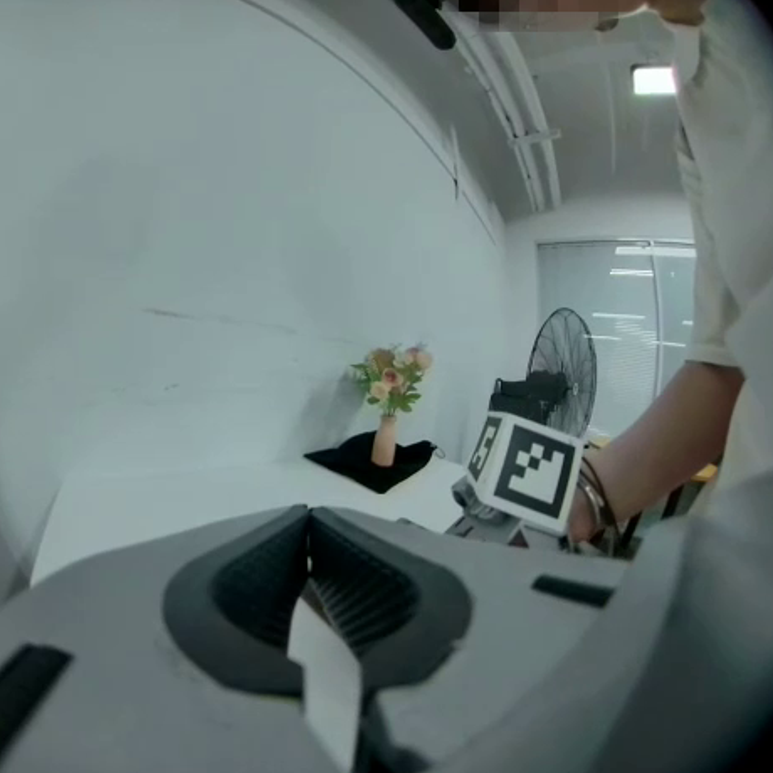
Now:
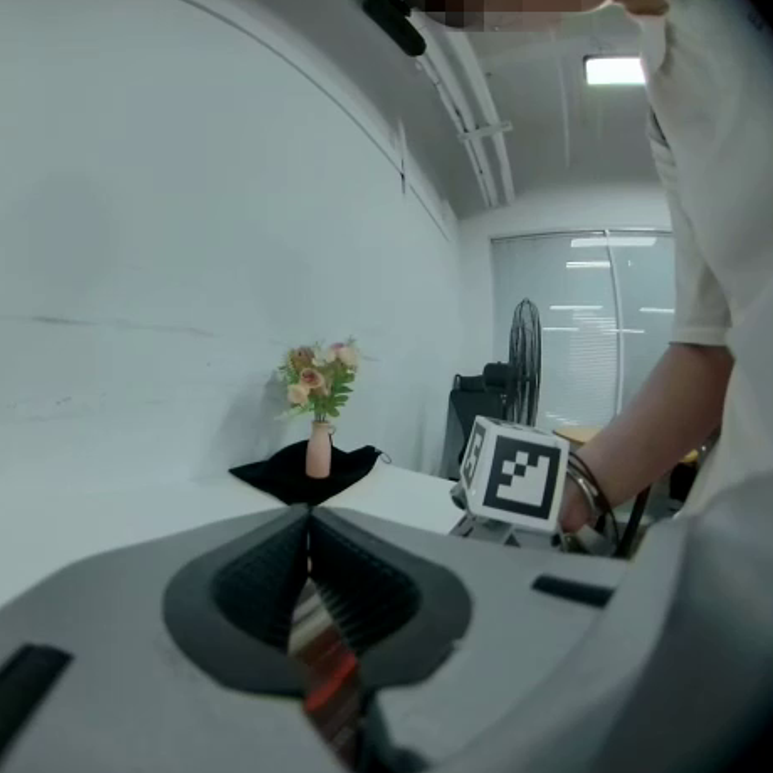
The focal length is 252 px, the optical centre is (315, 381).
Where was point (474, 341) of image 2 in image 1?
[518, 346]
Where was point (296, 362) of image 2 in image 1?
[379, 362]
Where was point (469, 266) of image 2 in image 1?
[515, 270]
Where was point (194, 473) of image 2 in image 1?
[275, 456]
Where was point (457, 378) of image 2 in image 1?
[499, 382]
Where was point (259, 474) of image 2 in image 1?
[333, 459]
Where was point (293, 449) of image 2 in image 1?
[359, 439]
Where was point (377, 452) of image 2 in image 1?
[432, 447]
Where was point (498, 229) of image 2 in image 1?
[544, 234]
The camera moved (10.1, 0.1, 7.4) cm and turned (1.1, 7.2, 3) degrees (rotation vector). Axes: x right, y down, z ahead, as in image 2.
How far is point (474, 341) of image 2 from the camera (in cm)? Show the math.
Match in image 1: (518, 346)
Lens distortion: too large to triangulate
Depth by eye ≈ 213.2 cm
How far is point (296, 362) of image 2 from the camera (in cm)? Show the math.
Match in image 1: (379, 362)
Lens distortion: small
With the camera's turn undone = (379, 362) rotated by (-1.1, -7.2, -3) degrees = (345, 365)
Shift in x = 345 − 296 = 49 px
Pixels from centre = 345 − 315 = 30 px
Depth = (focal length × move right − pixels from centre × move ahead) ÷ shift = (252 × 10.1 − 30 × 7.4) ÷ 49 = (2545.2 − 222) ÷ 49 = 2323.2 ÷ 49 = 47.4 cm
